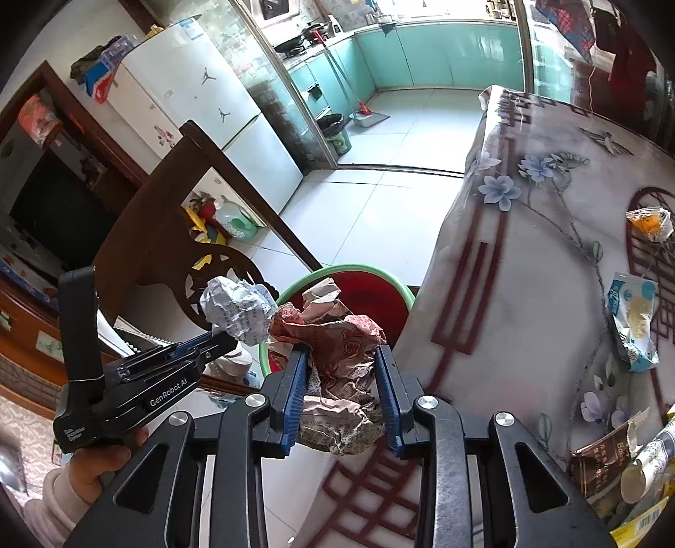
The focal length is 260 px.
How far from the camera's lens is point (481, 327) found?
0.214 metres

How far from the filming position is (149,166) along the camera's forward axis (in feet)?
4.083

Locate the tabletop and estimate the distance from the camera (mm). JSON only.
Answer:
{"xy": [527, 295], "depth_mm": 207}

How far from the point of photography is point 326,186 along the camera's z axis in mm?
1630

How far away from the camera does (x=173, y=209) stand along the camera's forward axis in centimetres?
36.2

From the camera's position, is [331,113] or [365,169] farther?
[331,113]

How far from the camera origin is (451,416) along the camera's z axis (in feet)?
0.222

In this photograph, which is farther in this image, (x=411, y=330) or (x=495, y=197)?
(x=495, y=197)

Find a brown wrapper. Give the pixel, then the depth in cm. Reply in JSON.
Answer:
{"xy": [337, 358], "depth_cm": 11.8}

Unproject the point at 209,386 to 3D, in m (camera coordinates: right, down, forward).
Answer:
(-0.243, 0.192, 0.421)

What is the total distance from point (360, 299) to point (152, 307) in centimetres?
204.9

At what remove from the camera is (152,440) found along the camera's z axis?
5.1 cm

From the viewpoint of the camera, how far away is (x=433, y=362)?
0.218 meters

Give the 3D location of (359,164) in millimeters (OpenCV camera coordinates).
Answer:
(142, -812, 1619)

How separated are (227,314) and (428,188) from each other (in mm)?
1353

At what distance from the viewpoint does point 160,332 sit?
62.04 inches

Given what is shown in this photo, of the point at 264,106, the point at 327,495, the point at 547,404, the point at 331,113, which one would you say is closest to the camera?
the point at 547,404

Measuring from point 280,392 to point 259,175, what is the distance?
5.269 feet

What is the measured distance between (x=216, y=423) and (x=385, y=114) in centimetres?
239.3
